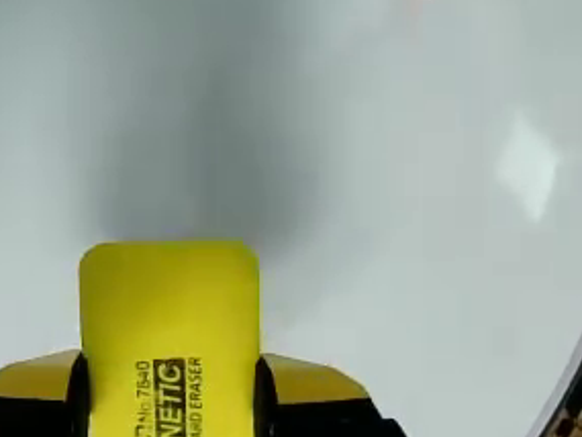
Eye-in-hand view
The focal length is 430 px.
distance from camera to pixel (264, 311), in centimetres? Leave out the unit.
19
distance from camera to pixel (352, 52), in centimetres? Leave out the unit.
21
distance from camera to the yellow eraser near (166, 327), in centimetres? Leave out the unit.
10
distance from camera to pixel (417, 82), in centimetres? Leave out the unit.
22
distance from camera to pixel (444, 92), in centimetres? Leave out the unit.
22
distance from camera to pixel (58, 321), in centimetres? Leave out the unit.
17
